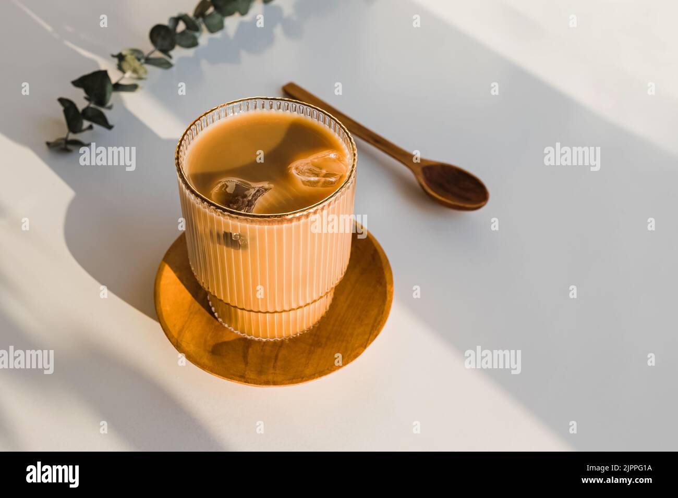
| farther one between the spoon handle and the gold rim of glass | the spoon handle |
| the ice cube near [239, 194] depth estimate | 44.1 cm |
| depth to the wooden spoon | 57.8 cm |
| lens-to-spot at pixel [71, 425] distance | 47.1 cm |
